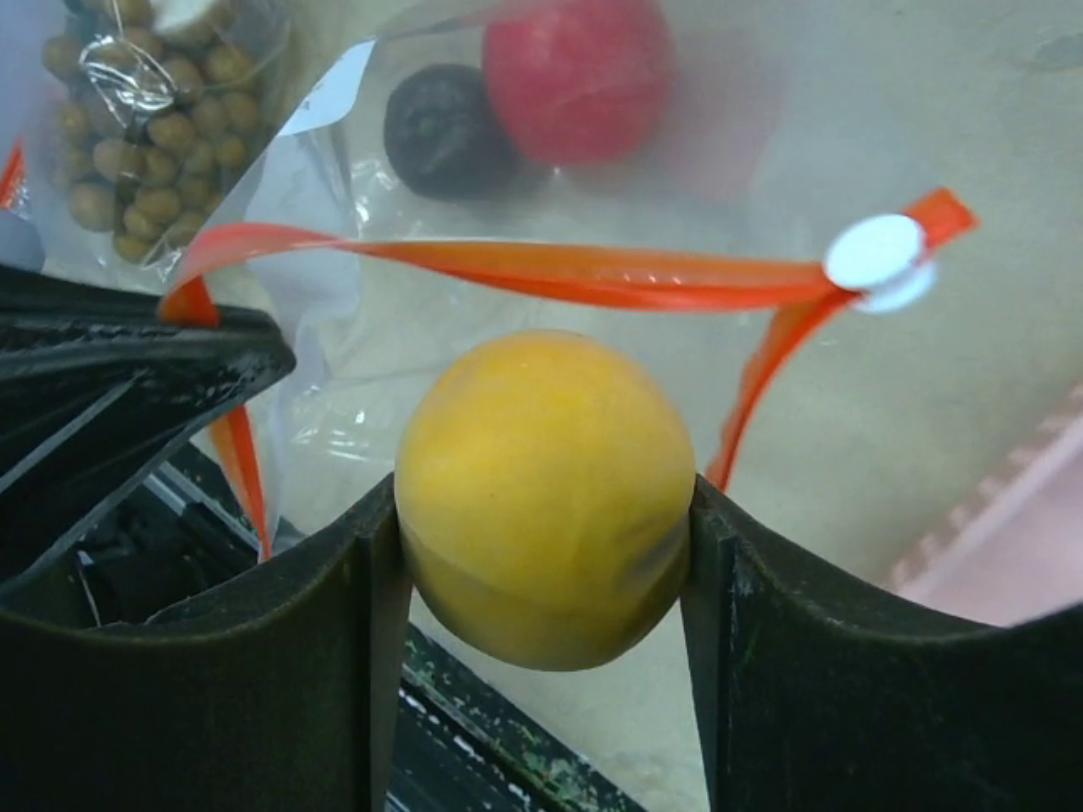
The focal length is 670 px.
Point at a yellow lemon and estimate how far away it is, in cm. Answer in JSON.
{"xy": [547, 464], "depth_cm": 10.7}
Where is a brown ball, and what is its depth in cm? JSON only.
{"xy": [92, 207], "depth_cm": 37.0}
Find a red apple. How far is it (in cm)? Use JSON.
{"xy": [577, 68], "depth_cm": 26.3}
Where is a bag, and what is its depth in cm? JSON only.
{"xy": [679, 181], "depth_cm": 30.6}
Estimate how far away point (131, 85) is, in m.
0.330
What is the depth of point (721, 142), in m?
0.298
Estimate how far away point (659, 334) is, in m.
0.312
